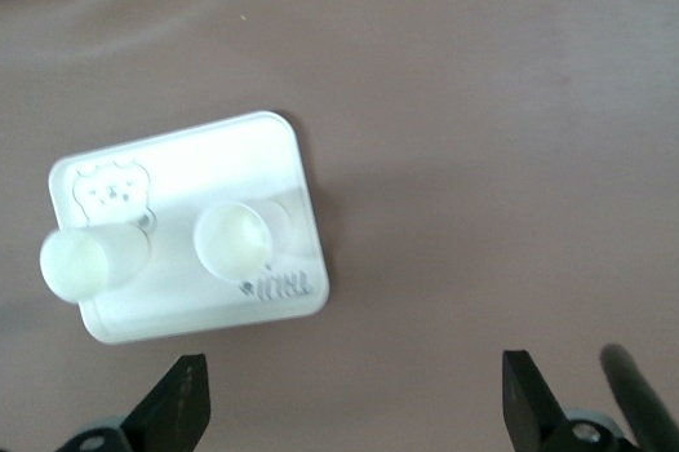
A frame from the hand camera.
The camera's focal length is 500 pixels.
| range to the cup at (x=84, y=260) (mm) | 509 |
| width of the cup at (x=84, y=260) in scene (mm) | 70 |
